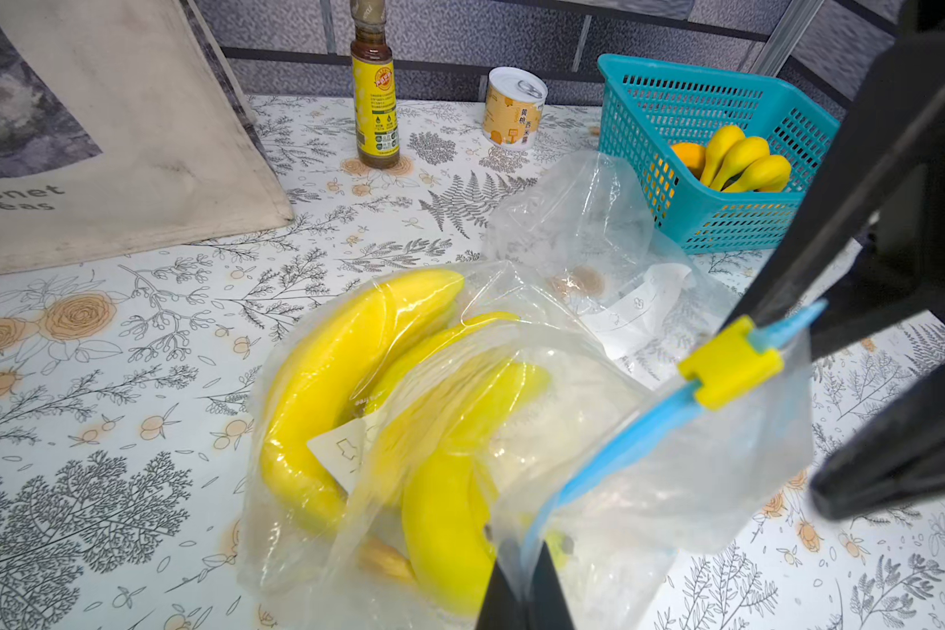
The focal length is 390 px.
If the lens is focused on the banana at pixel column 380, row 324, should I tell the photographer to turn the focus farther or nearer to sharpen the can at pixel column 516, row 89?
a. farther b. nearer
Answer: a.
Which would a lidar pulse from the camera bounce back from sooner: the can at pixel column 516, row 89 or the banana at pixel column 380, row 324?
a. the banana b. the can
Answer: a.
